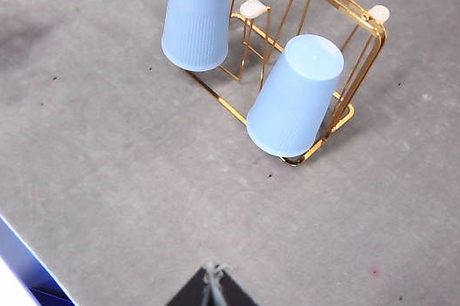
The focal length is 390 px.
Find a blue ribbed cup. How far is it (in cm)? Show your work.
Location: (197, 17)
Edge pixels: (164, 28), (228, 32)
Size in the image = √((228 - 164)² + (32 - 28)²) = 64 px
Actual size ≈ 7.2 cm
Distance from the camera = focal length × actual size / size in the image = 390 × 7.2 / 64 = 43.9 cm
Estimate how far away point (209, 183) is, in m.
0.465
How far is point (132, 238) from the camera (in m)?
0.431
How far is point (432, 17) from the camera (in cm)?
60.0
